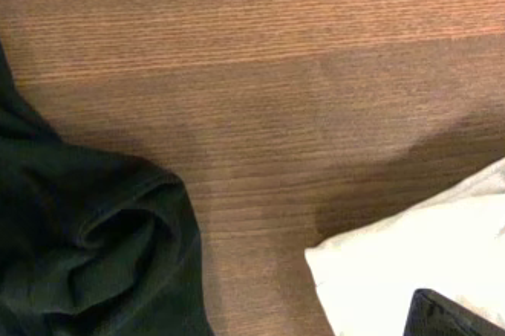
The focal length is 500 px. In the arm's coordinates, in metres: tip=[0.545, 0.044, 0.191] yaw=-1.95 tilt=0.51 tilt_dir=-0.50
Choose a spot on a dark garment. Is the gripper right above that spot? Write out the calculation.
Dark garment: pixel (57, 217)
Spot straight below the gripper: (161, 221)
Error right in the picture ≈ -0.056 m
Error up in the picture ≈ 0.000 m
Picture right, in the arm's axes = (cos(yaw), sin(yaw)) = (cos(-1.95), sin(-1.95)) = (-0.370, -0.929)
Picture up, in the arm's axes = (-sin(yaw), cos(yaw)) = (0.929, -0.370)
Move = error right × picture right + error up × picture up = -0.056 × (-0.370, -0.929) + 0.000 × (0.929, -0.370) = (0.021, 0.052) m
Target = tip + move = (0.545, 0.044) + (0.021, 0.052) = (0.566, 0.096) m
Distance to move = √(0.021² + 0.052²) = 0.056 m
Lined up (within 0.02 m)? 0.056 ≥ 0.02, so no
